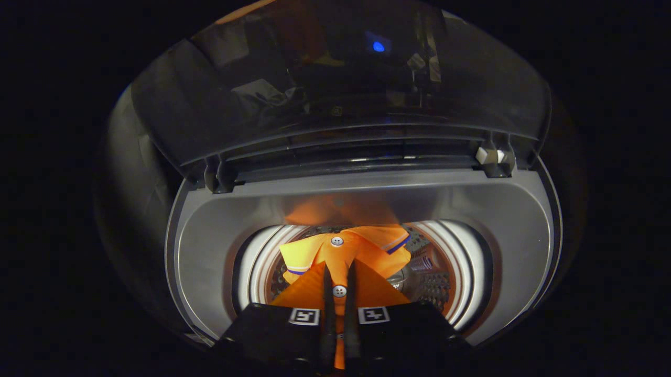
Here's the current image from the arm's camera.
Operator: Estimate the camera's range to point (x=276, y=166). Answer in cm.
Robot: 12.4 centimetres.
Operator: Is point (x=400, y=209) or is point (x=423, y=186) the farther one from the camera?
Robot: Point (x=400, y=209), it's more distant.
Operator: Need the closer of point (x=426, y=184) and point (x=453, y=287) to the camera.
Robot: That's point (x=426, y=184).
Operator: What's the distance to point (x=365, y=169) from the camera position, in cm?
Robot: The depth is 10.7 centimetres.
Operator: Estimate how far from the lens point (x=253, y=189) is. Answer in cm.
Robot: It's roughly 11.8 centimetres from the lens.
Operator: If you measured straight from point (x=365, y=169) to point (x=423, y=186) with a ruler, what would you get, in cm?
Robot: roughly 3.8 centimetres
